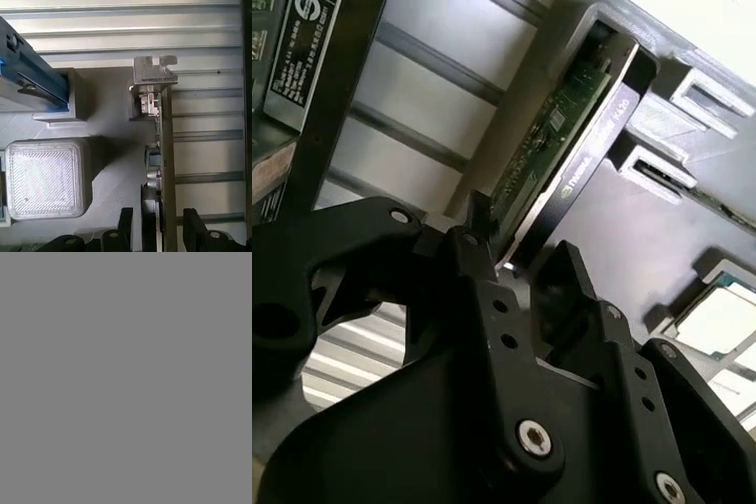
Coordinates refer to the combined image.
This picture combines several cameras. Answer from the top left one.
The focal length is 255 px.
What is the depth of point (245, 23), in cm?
21.6
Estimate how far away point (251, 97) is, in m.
0.217
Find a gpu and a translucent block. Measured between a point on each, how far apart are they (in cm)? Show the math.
Gpu: pixel (163, 148), depth ≈ 15.3 cm
Translucent block: pixel (48, 177), depth ≈ 8.9 cm
Difference across the image ≈ 4.7 cm
Depth difference = 15.3 − 8.9 = 6.4 cm
Distance = √(difference across the image² + depth difference²) = √(4.7² + 6.4²) = 7.9 cm
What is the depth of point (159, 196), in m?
0.160
